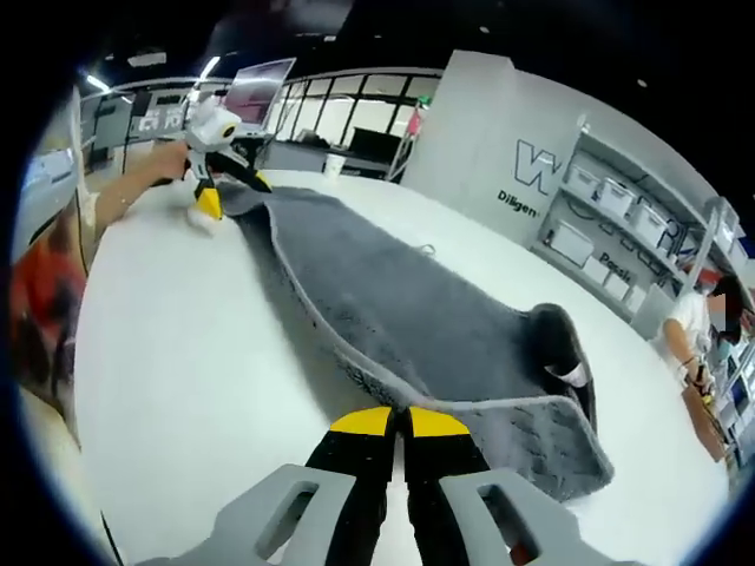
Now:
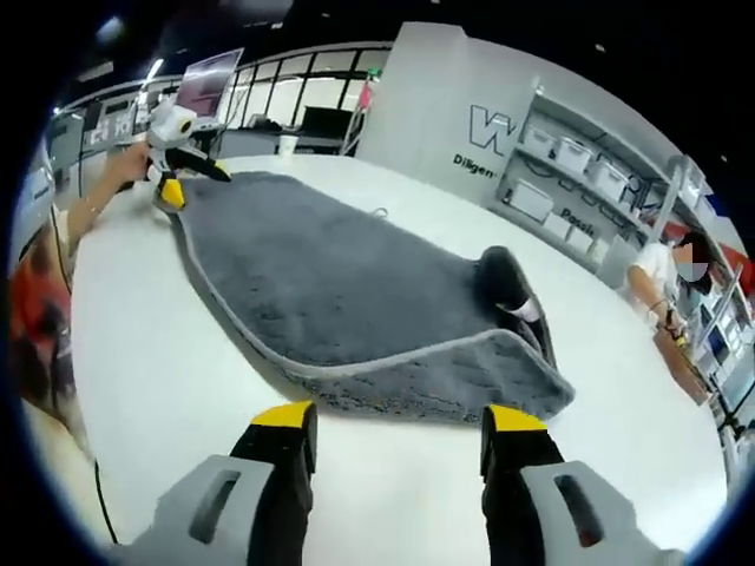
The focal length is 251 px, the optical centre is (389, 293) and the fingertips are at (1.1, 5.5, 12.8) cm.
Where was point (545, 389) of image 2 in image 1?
[588, 466]
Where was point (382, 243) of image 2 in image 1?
[430, 283]
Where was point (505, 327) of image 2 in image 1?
[555, 392]
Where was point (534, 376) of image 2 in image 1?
[582, 451]
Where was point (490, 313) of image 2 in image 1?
[536, 373]
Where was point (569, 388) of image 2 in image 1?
[609, 469]
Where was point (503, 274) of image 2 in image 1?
[555, 333]
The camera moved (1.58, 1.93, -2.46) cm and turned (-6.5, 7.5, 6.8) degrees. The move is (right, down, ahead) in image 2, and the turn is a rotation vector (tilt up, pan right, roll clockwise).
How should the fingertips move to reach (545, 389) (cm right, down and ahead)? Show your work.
Same point in image 1: (588, 466)
Lens distortion: too large to triangulate
Estimated depth ≈ 17.7 cm
Right of the camera ≈ 13.7 cm
Down from the camera ≈ 8.4 cm
From the fingertips = (right, down, depth) − fingertips = (13.7, 8.4, 17.7) − (1.1, 5.5, 12.8) = (12.6, 2.9, 4.9) cm
If I closed now, would that point be between the fingertips? no
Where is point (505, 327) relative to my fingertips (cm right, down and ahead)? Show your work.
Same point in image 1: (555, 392)
Lens distortion: too large to triangulate
Estimated depth ≈ 25.8 cm
Right of the camera ≈ 13.0 cm
Down from the camera ≈ 3.8 cm
From the fingertips = (right, down, depth) − fingertips = (13.0, 3.8, 25.8) − (1.1, 5.5, 12.8) = (11.9, -1.7, 13.0) cm
If I closed now, would that point be between the fingertips? no
